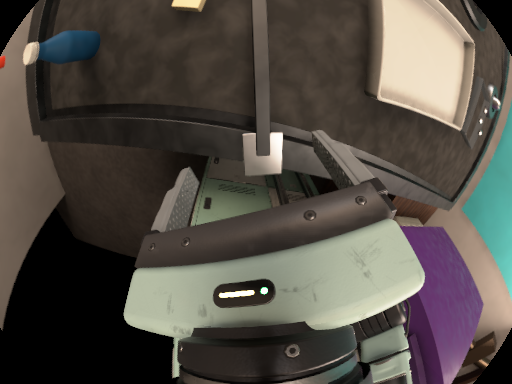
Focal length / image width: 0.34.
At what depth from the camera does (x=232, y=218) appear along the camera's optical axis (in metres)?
0.069

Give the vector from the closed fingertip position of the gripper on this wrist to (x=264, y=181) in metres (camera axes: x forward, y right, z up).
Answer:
(0.630, 0.042, 0.017)

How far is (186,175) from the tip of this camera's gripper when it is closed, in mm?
58

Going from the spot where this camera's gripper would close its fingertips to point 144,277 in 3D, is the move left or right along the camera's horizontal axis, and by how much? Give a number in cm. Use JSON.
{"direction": "left", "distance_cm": 4.2}

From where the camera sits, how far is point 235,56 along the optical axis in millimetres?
214

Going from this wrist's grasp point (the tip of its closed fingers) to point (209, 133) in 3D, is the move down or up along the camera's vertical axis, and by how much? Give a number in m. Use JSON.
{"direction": "up", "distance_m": 0.068}

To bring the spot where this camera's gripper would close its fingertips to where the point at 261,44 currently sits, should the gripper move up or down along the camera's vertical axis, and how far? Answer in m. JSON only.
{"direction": "up", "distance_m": 0.188}

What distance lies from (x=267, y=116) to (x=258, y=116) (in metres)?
0.014

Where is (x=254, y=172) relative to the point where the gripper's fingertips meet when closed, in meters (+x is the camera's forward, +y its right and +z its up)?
(0.168, 0.002, 0.006)

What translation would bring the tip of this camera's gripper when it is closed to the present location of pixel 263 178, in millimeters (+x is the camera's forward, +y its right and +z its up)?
(647, 39, 32)

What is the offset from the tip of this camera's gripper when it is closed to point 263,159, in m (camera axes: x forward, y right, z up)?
(0.155, 0.018, 0.028)

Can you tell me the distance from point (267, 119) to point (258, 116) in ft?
0.050

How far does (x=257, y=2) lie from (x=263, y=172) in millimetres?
301

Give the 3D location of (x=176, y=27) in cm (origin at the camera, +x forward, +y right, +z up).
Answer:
(16.6, -12.5, 25.9)

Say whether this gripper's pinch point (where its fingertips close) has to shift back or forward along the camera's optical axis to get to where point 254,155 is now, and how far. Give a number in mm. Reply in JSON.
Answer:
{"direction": "forward", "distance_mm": 150}

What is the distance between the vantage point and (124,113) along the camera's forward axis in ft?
0.805

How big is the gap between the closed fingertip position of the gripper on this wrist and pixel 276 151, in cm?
16.0

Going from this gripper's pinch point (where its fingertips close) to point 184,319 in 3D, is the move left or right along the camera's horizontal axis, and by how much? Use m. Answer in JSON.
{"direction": "left", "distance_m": 0.018}

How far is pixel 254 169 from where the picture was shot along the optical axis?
0.314 m

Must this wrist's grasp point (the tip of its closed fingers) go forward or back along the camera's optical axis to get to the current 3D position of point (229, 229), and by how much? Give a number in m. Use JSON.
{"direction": "back", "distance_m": 0.084}
